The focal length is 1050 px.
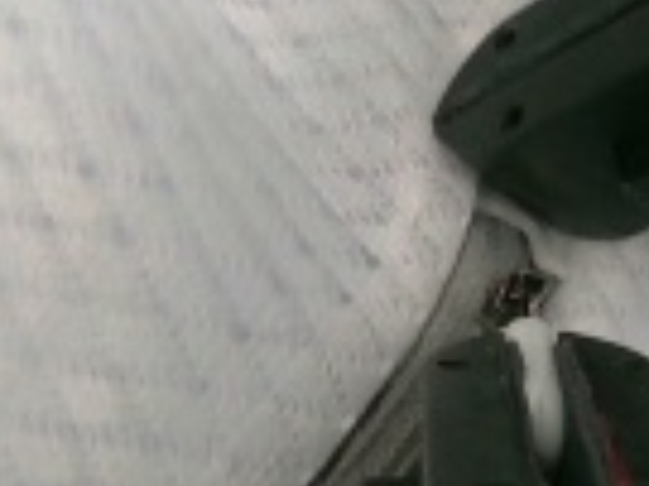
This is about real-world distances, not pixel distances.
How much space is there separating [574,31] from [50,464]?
0.074 m

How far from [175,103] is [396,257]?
35 mm

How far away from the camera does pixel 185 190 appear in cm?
13.2

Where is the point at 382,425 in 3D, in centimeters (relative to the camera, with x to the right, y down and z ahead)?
(0.6, 1.9, 10.9)

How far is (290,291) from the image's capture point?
12.7 cm

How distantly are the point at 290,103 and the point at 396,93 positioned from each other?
14 millimetres

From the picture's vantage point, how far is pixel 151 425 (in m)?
0.121

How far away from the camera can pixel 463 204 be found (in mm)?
129

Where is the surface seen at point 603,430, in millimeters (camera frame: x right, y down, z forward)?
(23, 15, 82)

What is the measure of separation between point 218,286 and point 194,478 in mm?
24

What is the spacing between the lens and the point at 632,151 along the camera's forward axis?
4.23 inches

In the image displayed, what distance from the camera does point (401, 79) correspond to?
0.136 meters

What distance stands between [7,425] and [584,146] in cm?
7.1

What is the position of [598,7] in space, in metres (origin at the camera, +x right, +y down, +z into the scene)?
(0.028, -0.024, 0.108)

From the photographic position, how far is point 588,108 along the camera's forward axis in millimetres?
104

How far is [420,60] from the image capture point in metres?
0.137

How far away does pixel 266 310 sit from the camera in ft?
0.414
